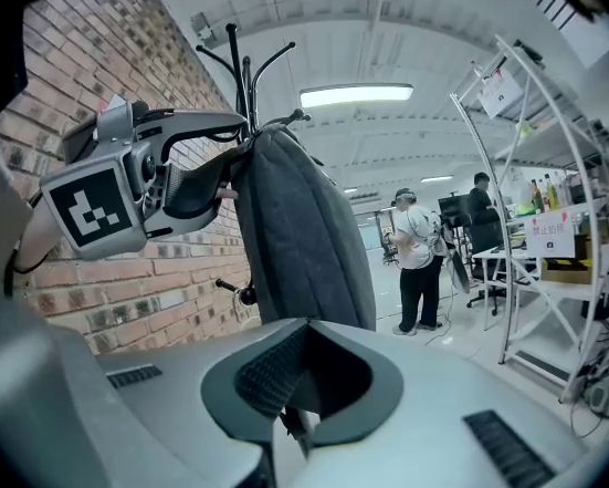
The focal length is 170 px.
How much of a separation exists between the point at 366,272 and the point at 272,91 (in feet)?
6.813

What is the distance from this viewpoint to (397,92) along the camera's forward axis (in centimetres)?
112.2

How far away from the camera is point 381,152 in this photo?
2833 millimetres

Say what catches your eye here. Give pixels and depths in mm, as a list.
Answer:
- bag (297, 234): 158 mm

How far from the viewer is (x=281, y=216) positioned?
6.16 inches

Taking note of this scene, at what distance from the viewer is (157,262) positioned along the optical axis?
47.5 cm

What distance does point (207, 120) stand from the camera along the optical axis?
116 mm

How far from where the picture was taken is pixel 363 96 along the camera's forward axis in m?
1.205

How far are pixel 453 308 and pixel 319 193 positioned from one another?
270.5 cm

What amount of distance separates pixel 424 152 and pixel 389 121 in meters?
1.582

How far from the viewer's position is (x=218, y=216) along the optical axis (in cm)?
90.7

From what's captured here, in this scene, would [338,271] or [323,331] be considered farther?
[338,271]

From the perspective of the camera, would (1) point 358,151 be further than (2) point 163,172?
Yes

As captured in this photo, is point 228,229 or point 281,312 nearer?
point 281,312

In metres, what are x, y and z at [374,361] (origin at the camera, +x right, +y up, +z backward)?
(0.030, -0.051, -0.061)

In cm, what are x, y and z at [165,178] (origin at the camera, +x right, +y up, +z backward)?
(-12.9, 5.8, -12.2)

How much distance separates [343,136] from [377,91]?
1193 mm

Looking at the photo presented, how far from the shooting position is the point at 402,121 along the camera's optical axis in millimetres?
1965
